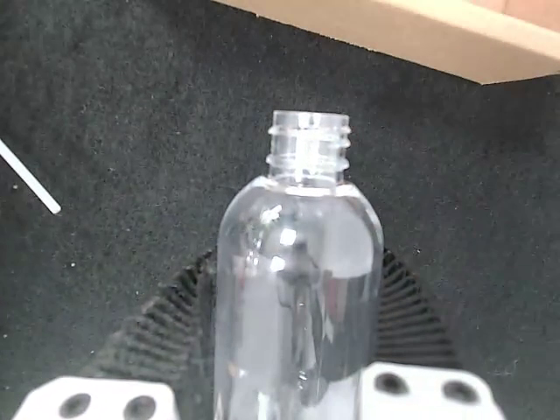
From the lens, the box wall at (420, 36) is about 139 mm away.
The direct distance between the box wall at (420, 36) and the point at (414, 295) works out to 91 mm.
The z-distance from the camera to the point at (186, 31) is 160 mm.
